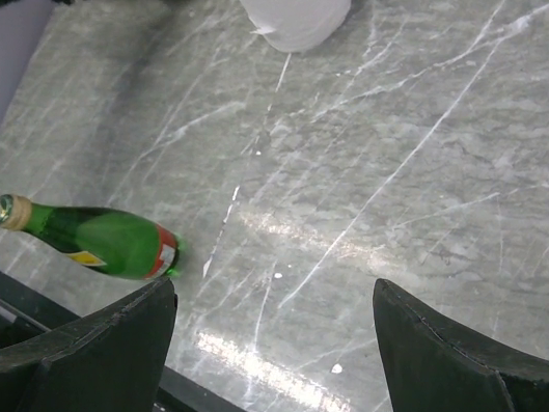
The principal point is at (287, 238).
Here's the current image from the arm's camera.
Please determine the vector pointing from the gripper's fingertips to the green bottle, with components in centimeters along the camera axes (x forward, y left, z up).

(23.7, 15.6, 1.4)

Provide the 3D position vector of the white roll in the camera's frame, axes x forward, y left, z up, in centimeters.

(42.6, -0.7, 22.9)

